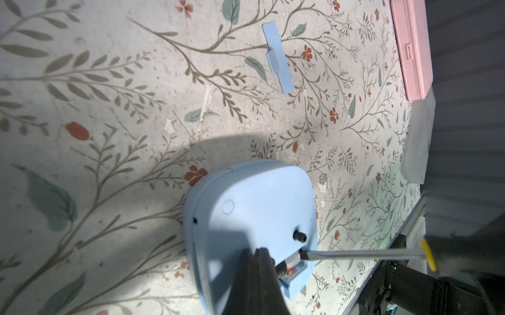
the battery at x=290, y=264 forward separation from fingertips along the tool axis: 1 cm.
Tool tip up/down in camera frame to the battery at x=290, y=264: Down.
the light-blue alarm at x=251, y=207 forward separation from fingertips along the tool axis: 1 cm.
